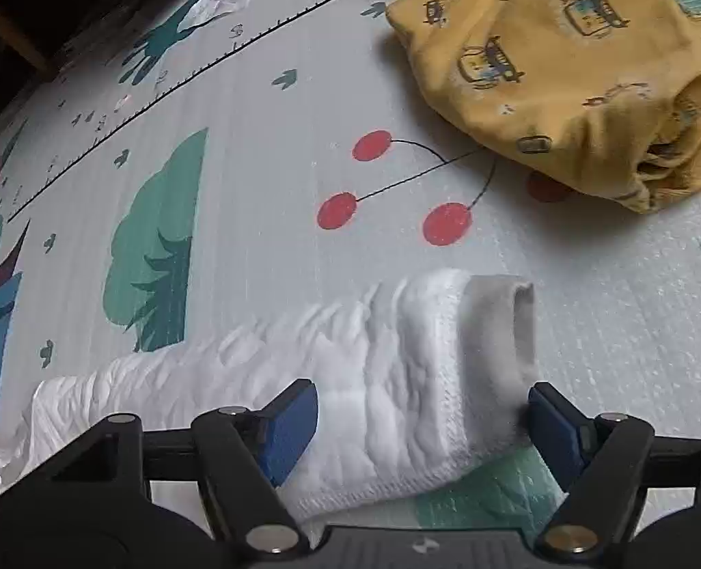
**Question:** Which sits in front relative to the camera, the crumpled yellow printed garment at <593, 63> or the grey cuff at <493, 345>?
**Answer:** the grey cuff

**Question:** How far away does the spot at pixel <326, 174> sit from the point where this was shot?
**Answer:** approximately 30.1 cm

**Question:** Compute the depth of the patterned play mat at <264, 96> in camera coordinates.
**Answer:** approximately 38.3 cm

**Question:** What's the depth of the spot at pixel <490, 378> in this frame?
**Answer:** approximately 14.9 cm

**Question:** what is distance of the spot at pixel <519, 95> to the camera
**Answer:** approximately 22.4 cm

